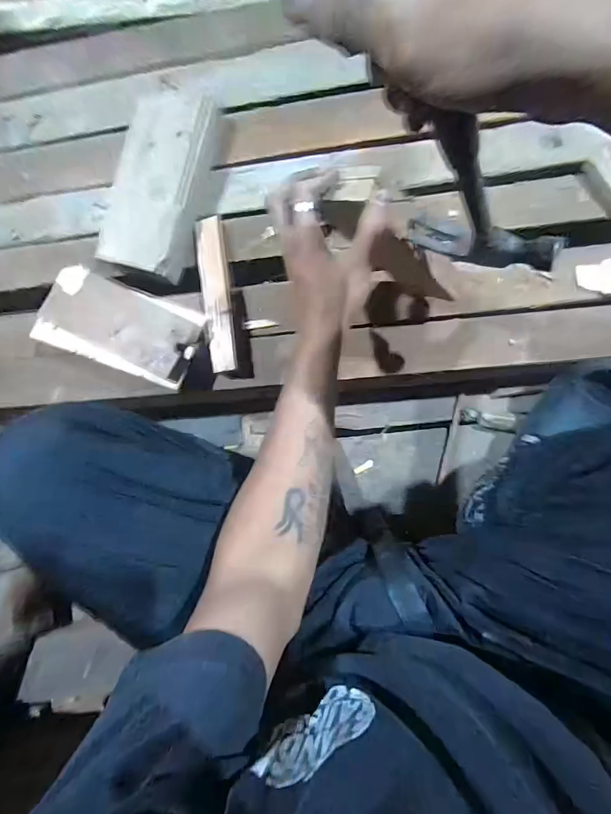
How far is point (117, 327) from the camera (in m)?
0.519
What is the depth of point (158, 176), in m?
0.532
